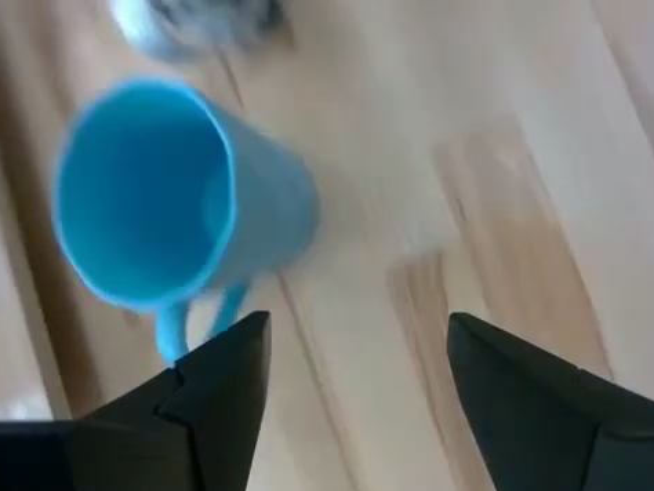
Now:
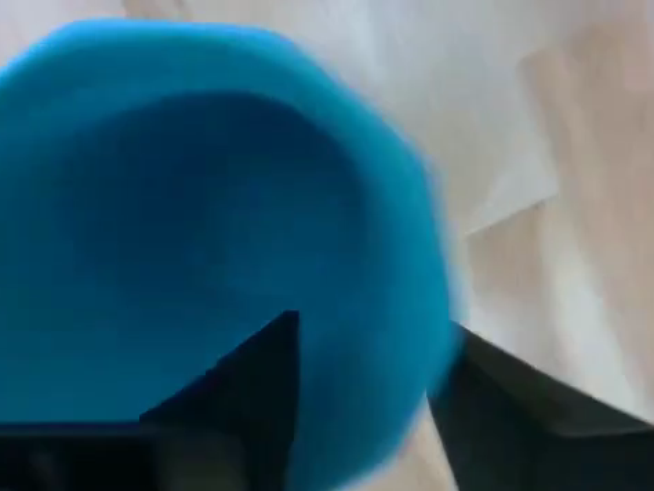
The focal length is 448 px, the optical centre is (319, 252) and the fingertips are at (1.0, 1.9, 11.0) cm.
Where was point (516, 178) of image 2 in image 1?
[425, 227]
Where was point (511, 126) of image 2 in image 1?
[423, 190]
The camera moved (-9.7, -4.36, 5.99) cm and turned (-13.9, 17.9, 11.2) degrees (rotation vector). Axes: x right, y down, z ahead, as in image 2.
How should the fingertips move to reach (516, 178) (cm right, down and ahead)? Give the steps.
In image 1: (425, 227)
Lens distortion: small
Corrected for the turn = (425, 227) rotated by (13.9, -17.9, -11.2) degrees = (267, 109)
Shift in x = 267 - 516 = -249 px
Pixels from centre = 267 - 319 = -52 px
Depth = (focal length × move right - pixels from centre × move ahead) / shift = (448 × (-9.7) - (-52) × 5.99) / (-249) = (-4345.6 - (-311.48)) / (-249) = -4034.12 / (-249) = 16.2 cm
Right of the camera = (x - centre x) × depth / focal length = (516 - 319) × 16.2 / 448 = 7.1 cm
Down from the camera = (y - centre y) × depth / focal length = (178 - 252) × 16.2 / 448 = -2.7 cm
Offset = (right, down, depth) - fingertips = (7.1, -2.7, 16.2) - (1.0, 1.9, 11.0) = (6.1, -4.6, 5.2) cm
Between the fingers? no
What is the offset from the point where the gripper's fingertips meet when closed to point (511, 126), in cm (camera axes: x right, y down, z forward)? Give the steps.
In image 1: (423, 190)
Lens distortion: small
Corrected for the turn = (423, 190) rotated by (13.9, -17.9, -11.2) degrees = (258, 69)
Shift in x = 258 - 511 = -253 px
Pixels from centre = 258 - 319 = -61 px
Depth = (focal length × move right - pixels from centre × move ahead) / shift = (448 × (-9.7) - (-61) × 5.99) / (-253) = (-4345.6 - (-365.39)) / (-253) = -3980.21 / (-253) = 15.7 cm
Right of the camera = (x - centre x) × depth / focal length = (511 - 319) × 15.7 / 448 = 6.7 cm
Down from the camera = (y - centre y) × depth / focal length = (126 - 252) × 15.7 / 448 = -4.4 cm
Offset = (right, down, depth) - fingertips = (6.7, -4.4, 15.7) - (1.0, 1.9, 11.0) = (5.7, -6.3, 4.7) cm
Between the fingers? no
